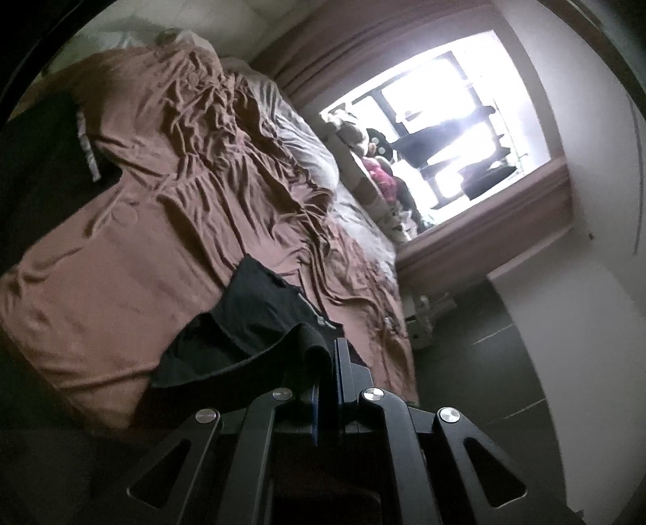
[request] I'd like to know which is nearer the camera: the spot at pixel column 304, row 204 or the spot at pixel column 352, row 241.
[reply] the spot at pixel column 304, row 204
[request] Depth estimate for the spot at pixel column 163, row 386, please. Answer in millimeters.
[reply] 243 mm
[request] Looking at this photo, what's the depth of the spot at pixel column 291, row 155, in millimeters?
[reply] 931 mm
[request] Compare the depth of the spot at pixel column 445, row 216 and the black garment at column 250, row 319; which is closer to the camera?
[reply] the black garment at column 250, row 319
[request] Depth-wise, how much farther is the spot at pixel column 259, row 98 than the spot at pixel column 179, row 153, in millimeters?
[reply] 380 mm
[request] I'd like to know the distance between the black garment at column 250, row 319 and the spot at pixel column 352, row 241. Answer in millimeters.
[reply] 817 mm
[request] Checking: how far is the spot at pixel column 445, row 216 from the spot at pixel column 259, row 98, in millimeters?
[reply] 2141 mm
